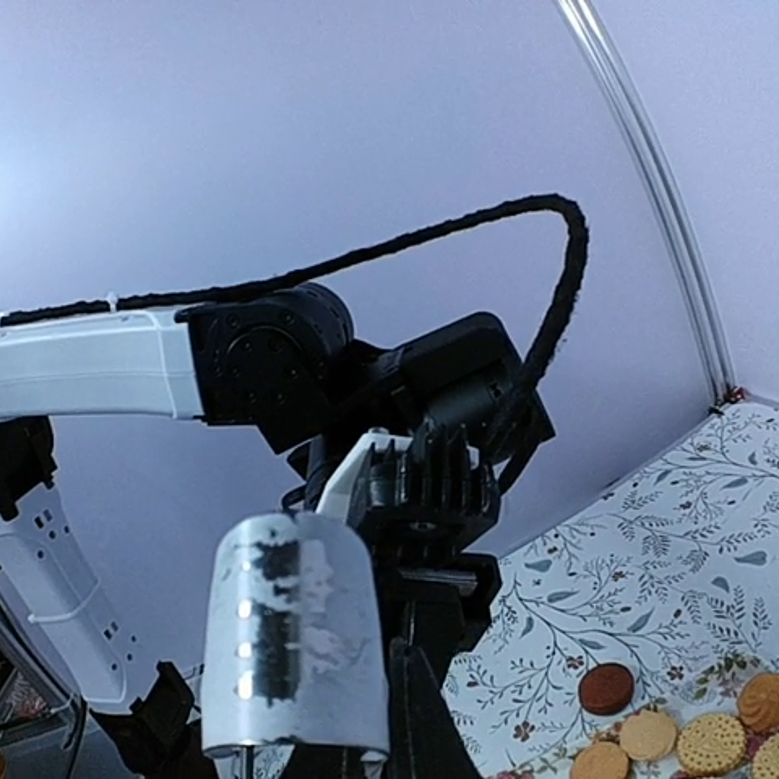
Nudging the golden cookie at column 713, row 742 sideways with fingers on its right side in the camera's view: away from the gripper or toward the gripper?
toward the gripper

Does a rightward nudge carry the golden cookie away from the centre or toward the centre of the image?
away from the centre

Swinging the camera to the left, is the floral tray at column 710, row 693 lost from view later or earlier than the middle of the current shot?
earlier

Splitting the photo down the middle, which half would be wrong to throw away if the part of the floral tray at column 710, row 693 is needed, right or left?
right

